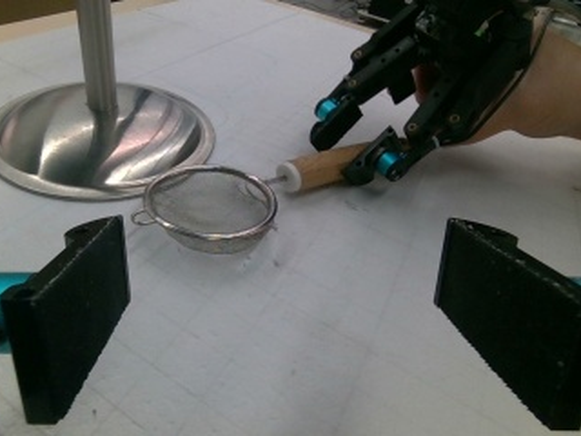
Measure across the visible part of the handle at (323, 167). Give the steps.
Physical size ≈ 2.1 cm
Opposite edges: (320, 153), (329, 185)
Size in the image = √((329 - 320)² + (185 - 153)²) = 33 px
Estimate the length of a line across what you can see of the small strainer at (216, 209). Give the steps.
Physical size ≈ 7.4 cm
Opposite edges: (149, 185), (268, 229)
Size in the image = √((268 - 149)² + (229 - 185)²) = 127 px
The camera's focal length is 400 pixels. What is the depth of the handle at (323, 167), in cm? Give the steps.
Depth = focal length · physical size / size in the image = 400 · 2.1 / 33 = 25.5 cm
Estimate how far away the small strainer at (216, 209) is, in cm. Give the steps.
Depth = focal length · physical size / size in the image = 400 · 7.4 / 127 = 23.3 cm
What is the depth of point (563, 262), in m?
0.237
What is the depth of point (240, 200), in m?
0.237
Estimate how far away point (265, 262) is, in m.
0.203
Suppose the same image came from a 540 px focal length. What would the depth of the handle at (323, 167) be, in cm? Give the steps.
Depth = focal length · physical size / size in the image = 540 · 2.1 / 33 = 34.4 cm
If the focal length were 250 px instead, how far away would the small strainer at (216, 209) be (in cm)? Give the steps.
Depth = focal length · physical size / size in the image = 250 · 7.4 / 127 = 14.6 cm
